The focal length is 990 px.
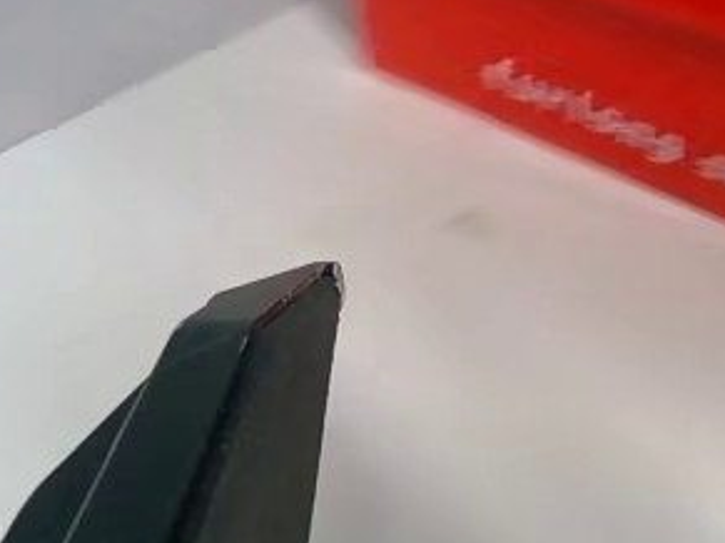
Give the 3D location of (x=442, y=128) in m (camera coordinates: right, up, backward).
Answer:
(0.022, 0.039, -0.268)

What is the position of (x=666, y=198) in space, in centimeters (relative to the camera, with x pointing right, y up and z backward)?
(7.7, 1.9, -24.2)

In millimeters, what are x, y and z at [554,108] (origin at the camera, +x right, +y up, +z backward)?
(49, 42, -249)

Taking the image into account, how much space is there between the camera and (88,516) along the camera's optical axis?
0.219 ft

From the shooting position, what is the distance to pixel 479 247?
238 mm

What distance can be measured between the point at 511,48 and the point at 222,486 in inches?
7.73

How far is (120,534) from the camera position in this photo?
65 mm

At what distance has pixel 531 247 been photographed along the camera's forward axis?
0.24 metres

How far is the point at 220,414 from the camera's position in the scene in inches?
2.79

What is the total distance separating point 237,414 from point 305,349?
0.02 metres

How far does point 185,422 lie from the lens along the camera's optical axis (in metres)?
0.07

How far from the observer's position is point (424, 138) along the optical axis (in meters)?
0.27

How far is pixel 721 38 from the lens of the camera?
0.20 m

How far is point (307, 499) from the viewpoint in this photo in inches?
3.55
